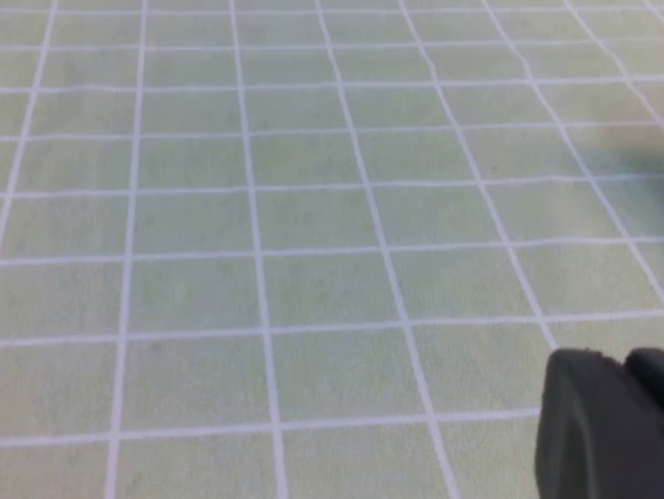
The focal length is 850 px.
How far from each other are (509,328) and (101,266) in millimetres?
147

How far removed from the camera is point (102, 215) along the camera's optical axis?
328 mm

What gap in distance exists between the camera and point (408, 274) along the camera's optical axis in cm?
31.5

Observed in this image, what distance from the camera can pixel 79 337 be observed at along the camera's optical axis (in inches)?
11.10

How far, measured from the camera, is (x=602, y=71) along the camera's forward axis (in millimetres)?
437

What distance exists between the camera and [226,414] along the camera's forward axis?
263 millimetres

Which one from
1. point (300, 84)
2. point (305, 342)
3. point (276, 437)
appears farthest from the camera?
point (300, 84)

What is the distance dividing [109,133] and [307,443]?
18.0cm

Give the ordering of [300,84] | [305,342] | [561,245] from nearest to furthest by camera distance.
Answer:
1. [305,342]
2. [561,245]
3. [300,84]

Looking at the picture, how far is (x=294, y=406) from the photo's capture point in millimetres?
267

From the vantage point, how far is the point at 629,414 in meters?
0.09

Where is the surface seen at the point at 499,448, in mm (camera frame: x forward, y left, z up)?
(261, -50, -60)

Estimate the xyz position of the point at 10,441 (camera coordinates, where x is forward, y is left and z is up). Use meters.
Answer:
(0.250, 0.095, -0.057)

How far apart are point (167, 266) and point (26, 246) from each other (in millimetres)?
54

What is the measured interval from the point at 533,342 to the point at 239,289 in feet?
0.34

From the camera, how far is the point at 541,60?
442 millimetres

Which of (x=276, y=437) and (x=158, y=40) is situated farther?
(x=158, y=40)

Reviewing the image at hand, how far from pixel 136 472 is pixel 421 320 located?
0.360ft

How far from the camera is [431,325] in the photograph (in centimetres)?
29.7

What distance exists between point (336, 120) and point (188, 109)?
0.07 m

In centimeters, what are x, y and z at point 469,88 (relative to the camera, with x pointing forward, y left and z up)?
(41.7, -6.7, 7.8)

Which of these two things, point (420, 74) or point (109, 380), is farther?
point (420, 74)

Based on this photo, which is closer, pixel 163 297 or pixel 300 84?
pixel 163 297
